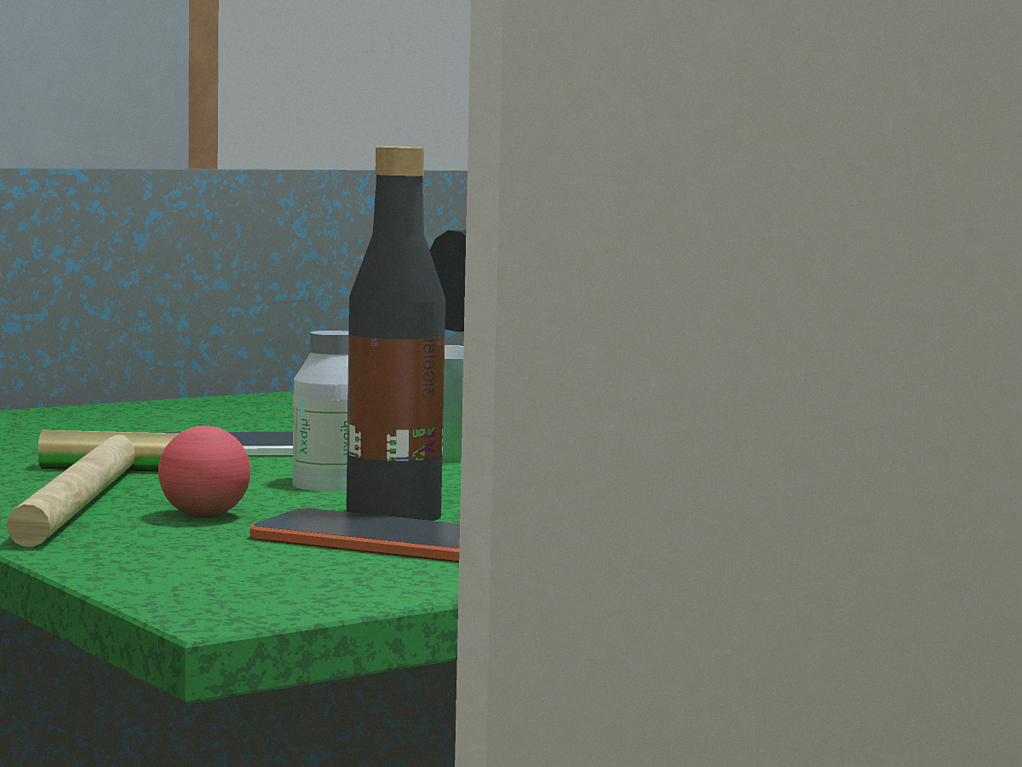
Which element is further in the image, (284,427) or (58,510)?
(284,427)

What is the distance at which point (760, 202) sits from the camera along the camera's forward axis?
0.821 m

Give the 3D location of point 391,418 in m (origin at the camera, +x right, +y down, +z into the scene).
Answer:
(-0.073, 0.022, 1.277)

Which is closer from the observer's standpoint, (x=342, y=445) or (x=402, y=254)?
(x=402, y=254)

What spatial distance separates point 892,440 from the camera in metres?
0.881

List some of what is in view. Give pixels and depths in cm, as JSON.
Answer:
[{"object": "phone", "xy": [362, 533], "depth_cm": 121.4}, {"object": "ball", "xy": [204, 471], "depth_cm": 126.4}]

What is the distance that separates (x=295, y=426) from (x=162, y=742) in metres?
0.582

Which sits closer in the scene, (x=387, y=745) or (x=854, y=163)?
(x=854, y=163)

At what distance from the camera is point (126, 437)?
1446mm

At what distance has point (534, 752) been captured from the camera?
0.785m

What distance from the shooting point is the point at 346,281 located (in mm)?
1933

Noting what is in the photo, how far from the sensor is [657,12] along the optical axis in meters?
0.779

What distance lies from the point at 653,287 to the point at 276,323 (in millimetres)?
1133

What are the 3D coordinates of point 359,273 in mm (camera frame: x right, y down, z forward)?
(-93, -68, 1287)

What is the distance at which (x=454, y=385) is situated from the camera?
150.4 centimetres

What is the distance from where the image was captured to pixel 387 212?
1.277 m

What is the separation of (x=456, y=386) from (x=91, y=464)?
0.291 metres

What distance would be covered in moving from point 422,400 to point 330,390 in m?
0.123
